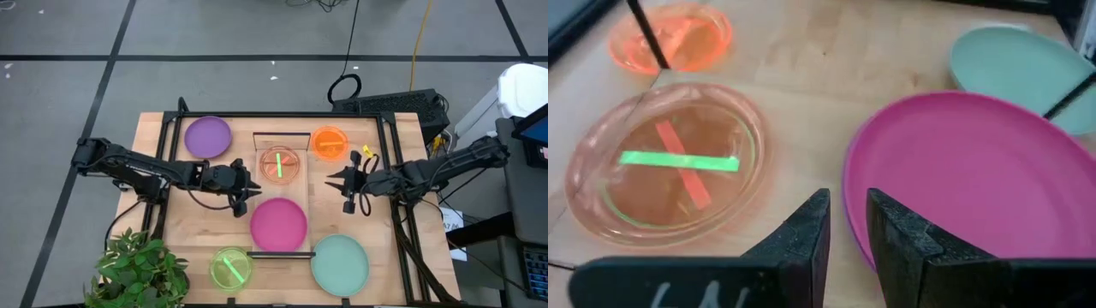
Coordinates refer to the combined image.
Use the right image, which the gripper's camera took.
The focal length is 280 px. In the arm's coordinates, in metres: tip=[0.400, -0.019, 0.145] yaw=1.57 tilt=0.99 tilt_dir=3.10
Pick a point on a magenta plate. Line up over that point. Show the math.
Magenta plate: at (976, 189)
Where the gripper would land: (829, 273)
Offset right in the image ≈ 0.120 m
Offset up in the image ≈ 0.064 m
Image right, in the arm's axes = (cos(yaw), sin(yaw)) = (cos(1.57), sin(1.57)) = (0.001, 1.000)
Image up, in the arm's axes = (-sin(yaw), cos(yaw)) = (-1.000, 0.001)
Move = offset right × image right + offset up × image up = 0.120 × (0.001, 1.000) + 0.064 × (-1.000, 0.001) = (-0.064, 0.120) m
Target = tip + move = (0.400, -0.019) + (-0.064, 0.120) = (0.336, 0.101) m
Length of the move = √((-0.064)² + 0.120²) = 0.136 m
Lined up to begin with (within 0.02 m)? 0.136 ≥ 0.02, so no
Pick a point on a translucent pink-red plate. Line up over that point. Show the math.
Translucent pink-red plate: at (667, 167)
Where the gripper would land: (829, 273)
Offset right in the image ≈ -0.134 m
Offset up in the image ≈ 0.080 m
Image right, in the arm's axes = (cos(yaw), sin(yaw)) = (cos(1.57), sin(1.57)) = (0.001, 1.000)
Image up, in the arm's axes = (-sin(yaw), cos(yaw)) = (-1.000, 0.001)
Move = offset right × image right + offset up × image up = -0.134 × (0.001, 1.000) + 0.080 × (-1.000, 0.001) = (-0.080, -0.134) m
Target = tip + move = (0.400, -0.019) + (-0.080, -0.134) = (0.320, -0.153) m
Length of the move = √((-0.080)² + (-0.134)²) = 0.156 m
Lined up to begin with (within 0.02 m)? 0.156 ≥ 0.02, so no
